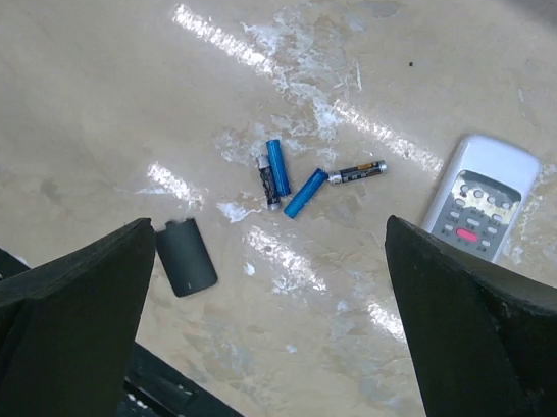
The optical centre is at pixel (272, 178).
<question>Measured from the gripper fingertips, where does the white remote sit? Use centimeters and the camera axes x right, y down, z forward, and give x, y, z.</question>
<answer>(14.1, -0.4, 12.4)</answer>
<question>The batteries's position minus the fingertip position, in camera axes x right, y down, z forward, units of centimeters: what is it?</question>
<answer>(2.5, -0.6, 15.0)</answer>
